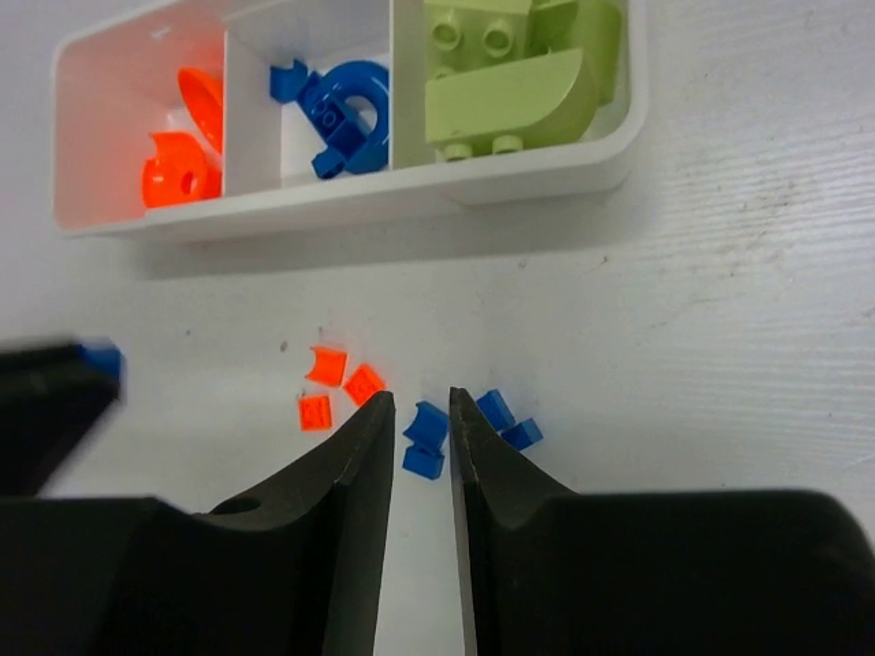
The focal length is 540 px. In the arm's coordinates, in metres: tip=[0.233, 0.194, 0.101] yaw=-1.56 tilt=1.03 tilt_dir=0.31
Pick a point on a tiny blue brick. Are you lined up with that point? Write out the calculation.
Tiny blue brick: pixel (499, 409)
Spot straight below the gripper: (516, 392)
Offset right in the picture: about -0.004 m
Offset up in the picture: about -0.006 m
Picture right, in the arm's axes = (cos(yaw), sin(yaw)) = (cos(-1.56), sin(-1.56)) = (0.011, -1.000)
Picture up, in the arm's axes = (-sin(yaw), cos(yaw)) = (1.000, 0.011)
Move = offset right * picture right + offset up * picture up = -0.004 * (0.011, -1.000) + (-0.006) * (1.000, 0.011) = (-0.006, 0.004) m
New position = tip + move = (0.233, 0.194) + (-0.006, 0.004) = (0.227, 0.198) m
Length of the move = sqrt((-0.006)^2 + 0.004^2) = 0.007 m
Lined up (within 0.02 m)? 0.007 < 0.02, so yes
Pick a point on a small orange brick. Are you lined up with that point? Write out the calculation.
Small orange brick: pixel (362, 383)
Spot straight below the gripper: (516, 392)
Offset right in the picture: about -0.072 m
Offset up in the picture: about 0.005 m
Picture right, in the arm's axes = (cos(yaw), sin(yaw)) = (cos(-1.56), sin(-1.56)) = (0.011, -1.000)
Picture up, in the arm's axes = (-sin(yaw), cos(yaw)) = (1.000, 0.011)
Move = offset right * picture right + offset up * picture up = -0.072 * (0.011, -1.000) + 0.005 * (1.000, 0.011) = (0.004, 0.072) m
New position = tip + move = (0.233, 0.194) + (0.004, 0.072) = (0.237, 0.266) m
Length of the move = sqrt(0.004^2 + 0.072^2) = 0.072 m
Lined up (within 0.02 m)? 0.072 >= 0.02, so no
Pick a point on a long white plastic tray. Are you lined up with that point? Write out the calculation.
Long white plastic tray: pixel (116, 94)
Spot straight below the gripper: (516, 392)
Offset right in the picture: about -0.202 m
Offset up in the picture: about 0.159 m
Picture right, in the arm's axes = (cos(yaw), sin(yaw)) = (cos(-1.56), sin(-1.56)) = (0.011, -1.000)
Picture up, in the arm's axes = (-sin(yaw), cos(yaw)) = (1.000, 0.011)
Move = offset right * picture right + offset up * picture up = -0.202 * (0.011, -1.000) + 0.159 * (1.000, 0.011) = (0.157, 0.204) m
New position = tip + move = (0.233, 0.194) + (0.157, 0.204) = (0.390, 0.398) m
Length of the move = sqrt(0.157^2 + 0.204^2) = 0.257 m
Lined up (within 0.02 m)? 0.257 >= 0.02, so no
